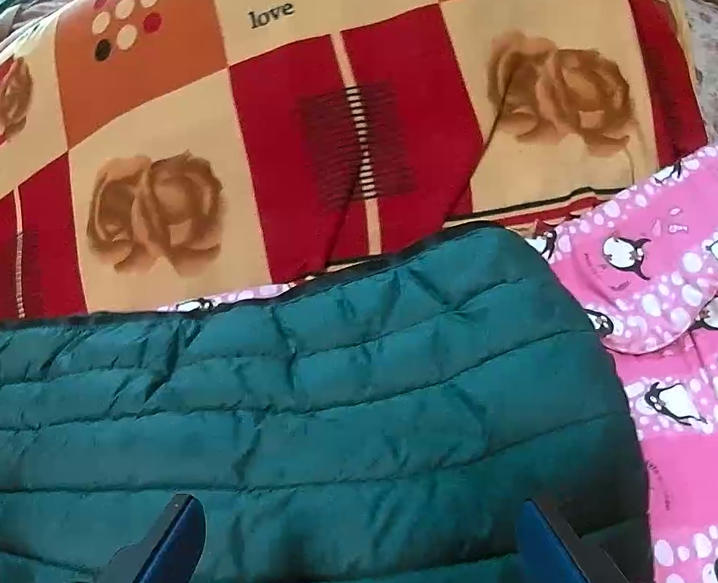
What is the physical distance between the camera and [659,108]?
417 millimetres

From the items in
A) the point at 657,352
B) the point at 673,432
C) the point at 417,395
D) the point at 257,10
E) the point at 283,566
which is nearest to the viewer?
the point at 283,566

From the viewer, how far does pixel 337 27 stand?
0.468 meters

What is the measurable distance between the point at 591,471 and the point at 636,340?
23.9 cm

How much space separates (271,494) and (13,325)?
0.899ft

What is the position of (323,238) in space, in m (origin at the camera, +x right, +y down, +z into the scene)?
(-0.038, -0.057, 0.485)

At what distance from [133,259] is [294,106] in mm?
263

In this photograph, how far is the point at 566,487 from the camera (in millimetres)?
143

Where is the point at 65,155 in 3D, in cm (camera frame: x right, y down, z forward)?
(-40.6, -21.4, 52.1)

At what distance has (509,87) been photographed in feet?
1.551

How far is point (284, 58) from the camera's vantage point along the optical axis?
1.565 feet

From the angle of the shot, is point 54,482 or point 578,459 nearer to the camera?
point 578,459

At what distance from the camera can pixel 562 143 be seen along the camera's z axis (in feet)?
1.513

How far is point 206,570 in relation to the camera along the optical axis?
139 millimetres

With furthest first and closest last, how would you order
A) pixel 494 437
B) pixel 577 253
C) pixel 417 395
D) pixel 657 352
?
pixel 577 253
pixel 657 352
pixel 417 395
pixel 494 437

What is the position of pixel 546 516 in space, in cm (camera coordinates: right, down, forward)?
(4.5, 5.1, 9.0)

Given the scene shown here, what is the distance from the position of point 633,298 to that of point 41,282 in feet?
2.362

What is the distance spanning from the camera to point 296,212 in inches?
19.20

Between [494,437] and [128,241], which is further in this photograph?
[128,241]

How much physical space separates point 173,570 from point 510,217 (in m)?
0.458

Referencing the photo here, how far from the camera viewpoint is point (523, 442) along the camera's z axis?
0.539 feet

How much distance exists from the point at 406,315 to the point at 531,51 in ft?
1.369
